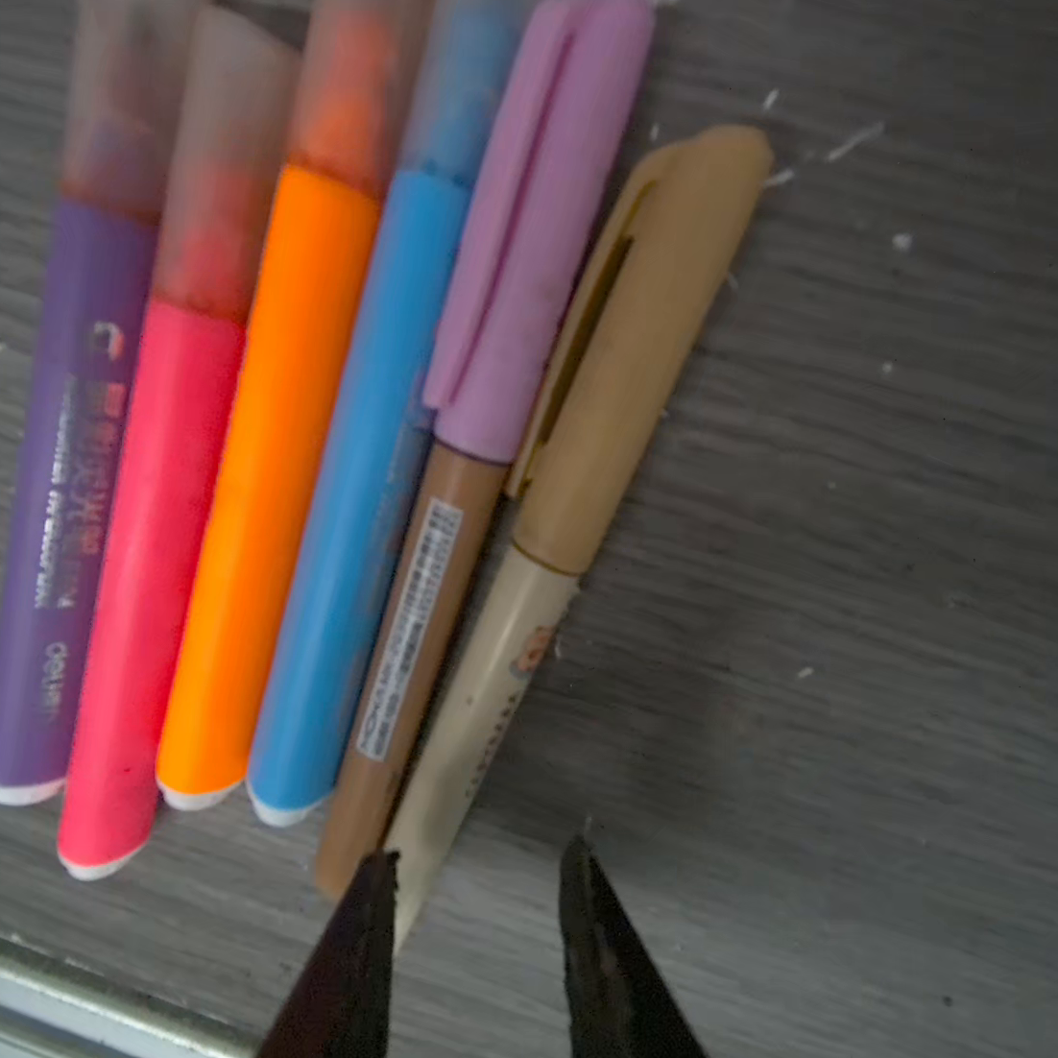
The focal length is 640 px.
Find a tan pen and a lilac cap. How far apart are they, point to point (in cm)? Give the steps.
Tan pen: pixel (680, 219), depth ~ 8.2 cm
Lilac cap: pixel (570, 91), depth ~ 8.0 cm
Difference across the image ~ 2.0 cm
Depth difference = 8.2 - 8.0 = 0.2 cm
Straight-line distance = sqrt(difference across the image**2 + depth difference**2) = sqrt(2.0**2 + 0.2**2) = 2.0 cm
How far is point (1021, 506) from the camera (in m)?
0.094
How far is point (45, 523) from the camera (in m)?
0.101
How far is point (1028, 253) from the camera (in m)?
0.088
